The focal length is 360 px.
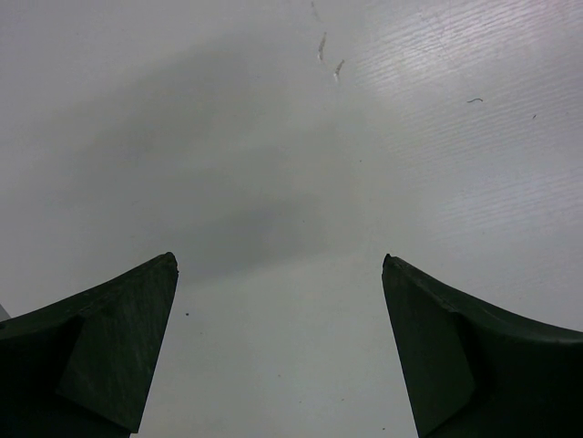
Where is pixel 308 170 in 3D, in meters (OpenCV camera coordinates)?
(0.010, -0.035, 0.258)

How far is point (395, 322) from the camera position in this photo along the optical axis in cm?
13.0

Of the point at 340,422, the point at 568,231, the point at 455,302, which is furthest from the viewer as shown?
the point at 340,422

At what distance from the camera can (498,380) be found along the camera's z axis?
0.216 feet

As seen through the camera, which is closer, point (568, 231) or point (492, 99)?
point (492, 99)

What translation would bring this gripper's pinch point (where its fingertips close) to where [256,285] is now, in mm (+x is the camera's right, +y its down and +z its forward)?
(-25, 36, 149)

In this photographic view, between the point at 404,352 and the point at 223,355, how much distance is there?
0.25 meters

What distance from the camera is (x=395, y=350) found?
0.31 meters

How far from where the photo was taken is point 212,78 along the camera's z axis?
0.24 meters

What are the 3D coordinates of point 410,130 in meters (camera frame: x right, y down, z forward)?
(0.079, -0.060, 0.242)

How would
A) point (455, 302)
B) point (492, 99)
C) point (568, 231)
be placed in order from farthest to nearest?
1. point (568, 231)
2. point (492, 99)
3. point (455, 302)

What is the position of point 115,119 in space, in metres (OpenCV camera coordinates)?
(-0.129, -0.072, 0.254)

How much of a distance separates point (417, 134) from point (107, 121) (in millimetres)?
220

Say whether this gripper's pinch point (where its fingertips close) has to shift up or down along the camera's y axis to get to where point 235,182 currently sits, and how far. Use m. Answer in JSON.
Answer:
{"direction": "up", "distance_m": 0.046}

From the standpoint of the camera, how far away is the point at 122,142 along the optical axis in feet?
0.85

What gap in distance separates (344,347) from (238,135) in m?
0.20

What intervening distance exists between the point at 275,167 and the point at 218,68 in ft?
0.25

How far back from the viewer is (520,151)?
9.51 inches

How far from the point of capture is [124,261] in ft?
0.98

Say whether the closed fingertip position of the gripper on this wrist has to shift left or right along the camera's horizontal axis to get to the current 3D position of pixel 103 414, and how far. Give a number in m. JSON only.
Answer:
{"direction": "left", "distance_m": 0.043}

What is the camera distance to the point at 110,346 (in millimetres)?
96

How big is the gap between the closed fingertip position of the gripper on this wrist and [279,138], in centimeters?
12.7

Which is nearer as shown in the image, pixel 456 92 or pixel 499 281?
pixel 456 92

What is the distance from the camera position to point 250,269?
0.29 metres

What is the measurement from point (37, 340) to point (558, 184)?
300 millimetres

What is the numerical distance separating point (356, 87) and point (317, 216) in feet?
0.31

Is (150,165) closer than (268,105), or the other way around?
(268,105)
